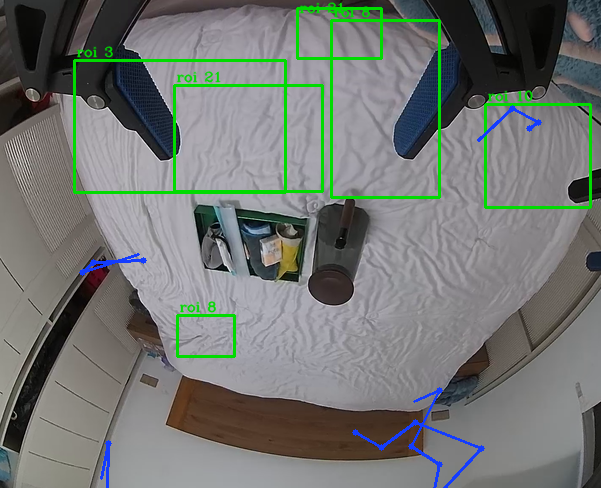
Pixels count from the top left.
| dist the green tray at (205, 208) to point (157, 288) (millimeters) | 549 |
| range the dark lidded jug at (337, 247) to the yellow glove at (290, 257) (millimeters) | 227 |
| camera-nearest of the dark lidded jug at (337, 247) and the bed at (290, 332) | dark lidded jug |
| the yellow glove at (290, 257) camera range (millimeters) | 710 |
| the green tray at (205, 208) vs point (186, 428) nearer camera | green tray at (205, 208) |
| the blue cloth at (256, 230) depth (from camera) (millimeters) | 645 |
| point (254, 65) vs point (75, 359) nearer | point (254, 65) |
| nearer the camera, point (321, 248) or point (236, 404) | point (321, 248) |
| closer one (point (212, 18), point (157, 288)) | point (212, 18) |
